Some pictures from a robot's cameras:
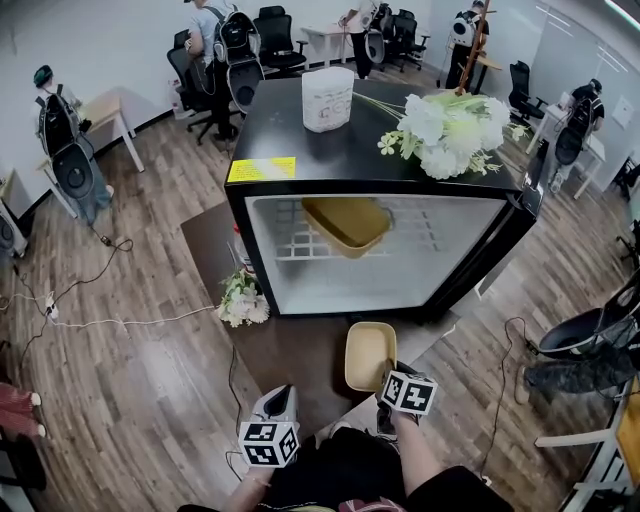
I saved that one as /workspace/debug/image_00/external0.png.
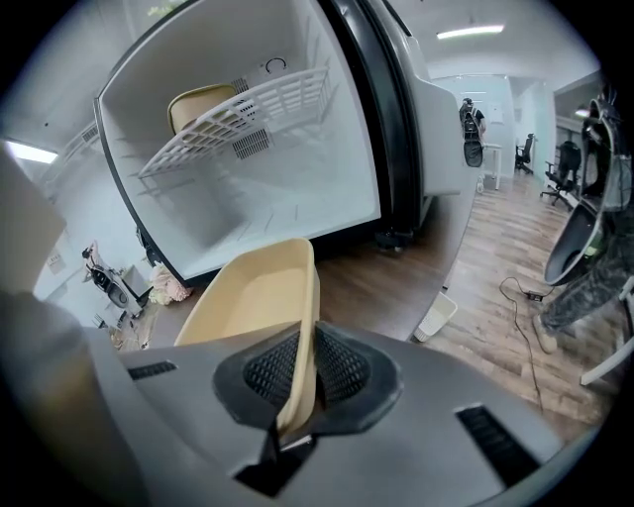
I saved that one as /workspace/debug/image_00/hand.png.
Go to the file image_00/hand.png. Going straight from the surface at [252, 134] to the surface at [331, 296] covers 39 cm.
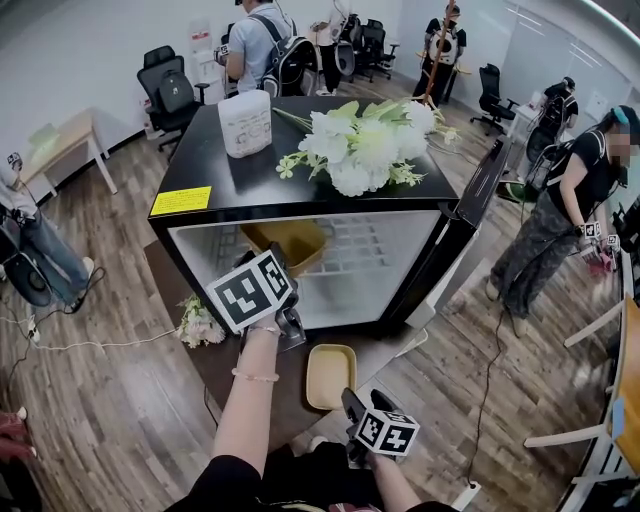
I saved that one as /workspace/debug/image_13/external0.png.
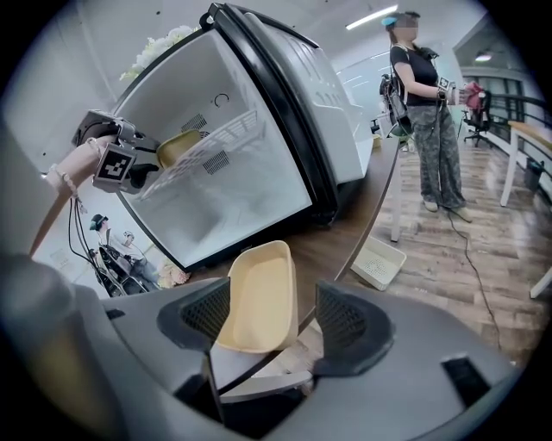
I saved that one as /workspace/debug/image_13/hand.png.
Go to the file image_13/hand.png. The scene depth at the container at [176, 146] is 22 cm.
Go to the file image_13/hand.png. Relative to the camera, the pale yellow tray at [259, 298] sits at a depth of 20 cm.
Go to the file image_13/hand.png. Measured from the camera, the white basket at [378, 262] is 77 cm away.
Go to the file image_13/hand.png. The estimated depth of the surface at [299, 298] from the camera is 17 cm.
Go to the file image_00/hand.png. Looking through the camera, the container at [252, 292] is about 16 cm away.
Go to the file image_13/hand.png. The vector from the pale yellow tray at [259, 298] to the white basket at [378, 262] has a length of 98 cm.
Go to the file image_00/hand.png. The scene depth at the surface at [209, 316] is 13 cm.
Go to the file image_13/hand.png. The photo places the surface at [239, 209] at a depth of 45 cm.
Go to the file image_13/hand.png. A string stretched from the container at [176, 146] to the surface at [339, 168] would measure 33 cm.
